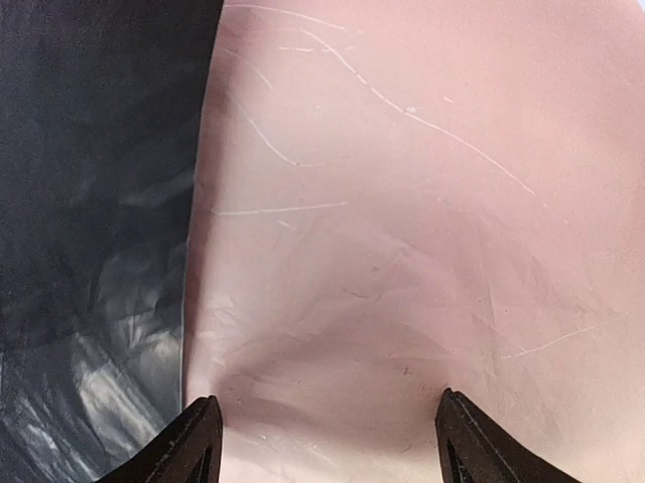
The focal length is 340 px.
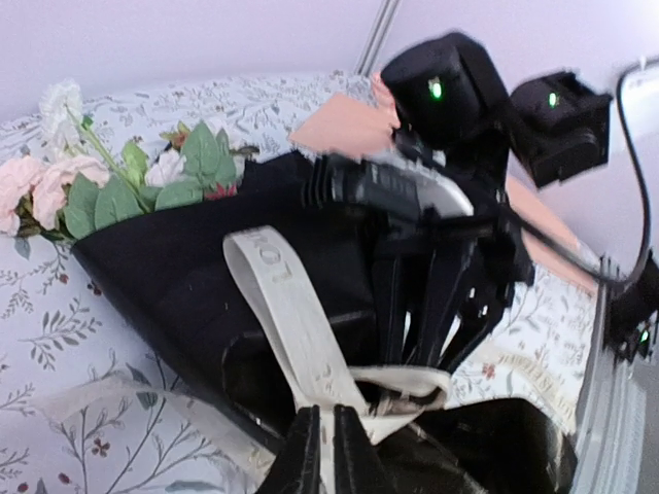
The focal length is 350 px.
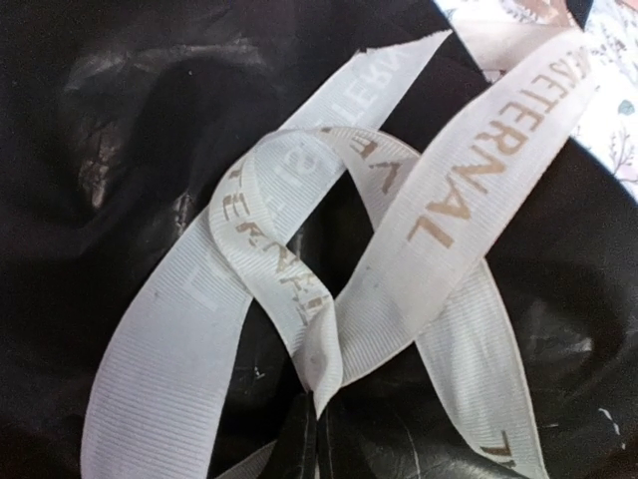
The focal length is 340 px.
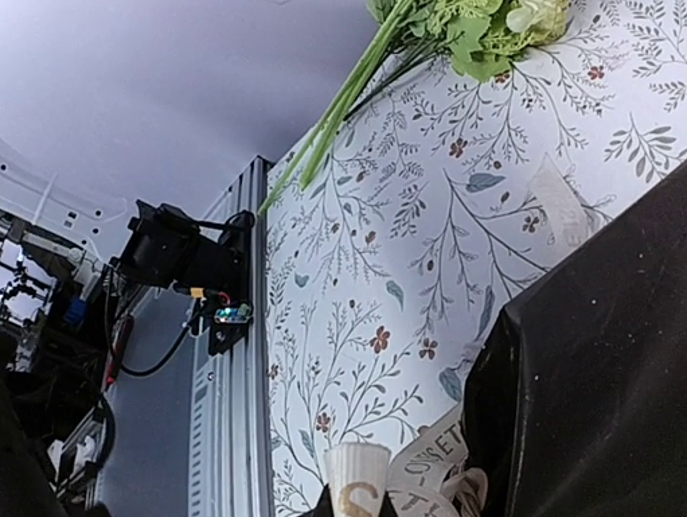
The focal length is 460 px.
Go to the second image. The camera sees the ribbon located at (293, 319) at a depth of 16.5 centimetres.
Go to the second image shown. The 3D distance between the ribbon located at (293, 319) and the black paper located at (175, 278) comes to 7.1 centimetres.
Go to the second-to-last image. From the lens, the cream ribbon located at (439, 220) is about 7.8 centimetres away.
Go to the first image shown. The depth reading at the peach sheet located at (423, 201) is 9.4 centimetres.
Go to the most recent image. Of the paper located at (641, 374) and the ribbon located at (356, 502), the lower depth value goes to the ribbon.
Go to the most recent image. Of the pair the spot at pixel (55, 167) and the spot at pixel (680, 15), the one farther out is the spot at pixel (55, 167).
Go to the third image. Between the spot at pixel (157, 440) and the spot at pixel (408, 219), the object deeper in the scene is the spot at pixel (408, 219).
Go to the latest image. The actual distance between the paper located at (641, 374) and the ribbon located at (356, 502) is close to 9.0 centimetres.
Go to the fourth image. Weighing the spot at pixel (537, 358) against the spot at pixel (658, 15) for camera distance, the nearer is the spot at pixel (537, 358).
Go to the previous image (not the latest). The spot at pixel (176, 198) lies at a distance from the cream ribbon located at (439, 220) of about 7.0 centimetres.
